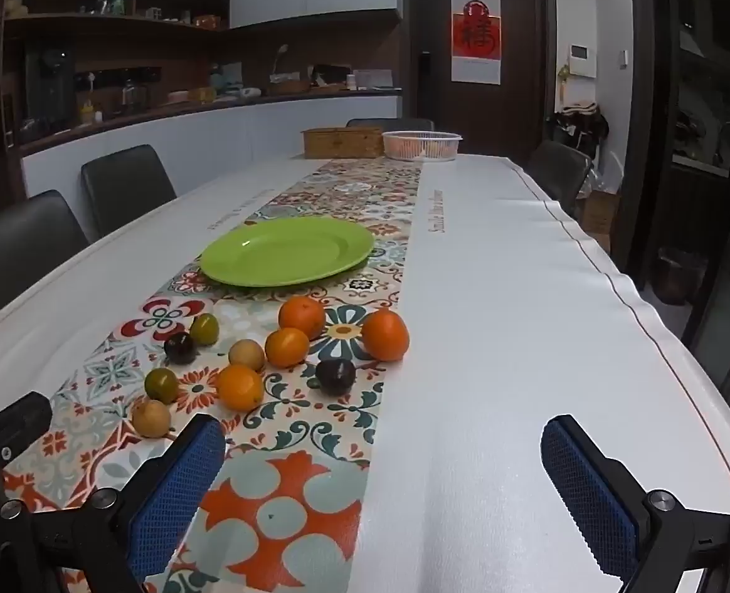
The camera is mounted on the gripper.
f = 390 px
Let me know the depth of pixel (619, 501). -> 6.1 cm, roughly.
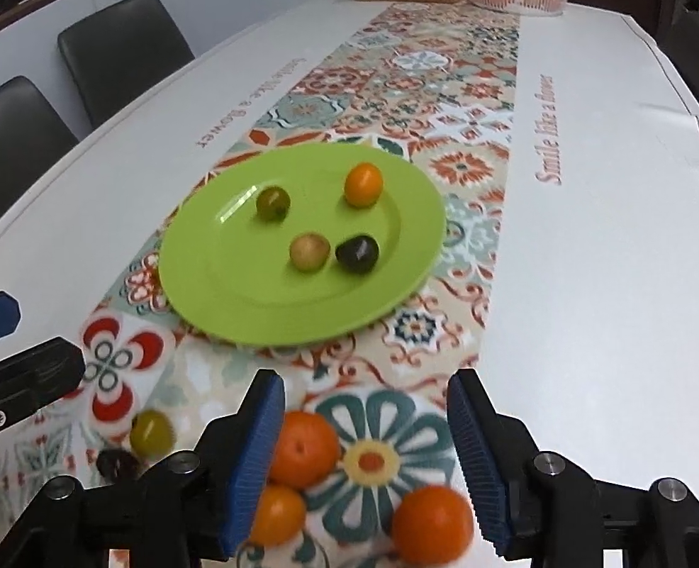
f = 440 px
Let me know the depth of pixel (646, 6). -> 152.5 cm, roughly.
